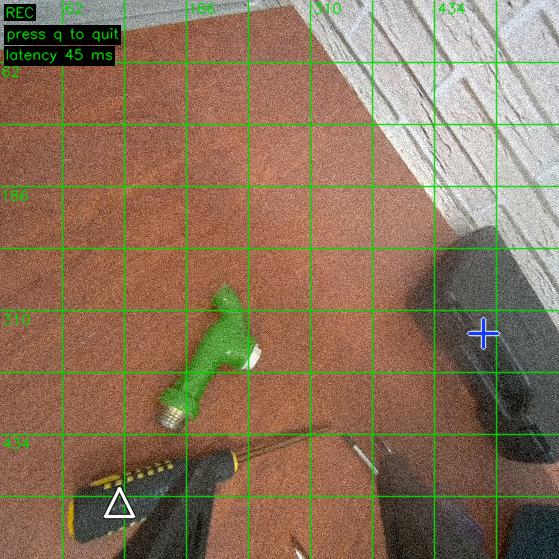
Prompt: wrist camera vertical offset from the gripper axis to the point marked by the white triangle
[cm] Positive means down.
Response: 9.0

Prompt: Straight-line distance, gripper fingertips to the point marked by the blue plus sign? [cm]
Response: 33.7

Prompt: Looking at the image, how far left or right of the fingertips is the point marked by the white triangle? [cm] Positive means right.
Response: -10.0

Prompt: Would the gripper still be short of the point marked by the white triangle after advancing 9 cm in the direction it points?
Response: no

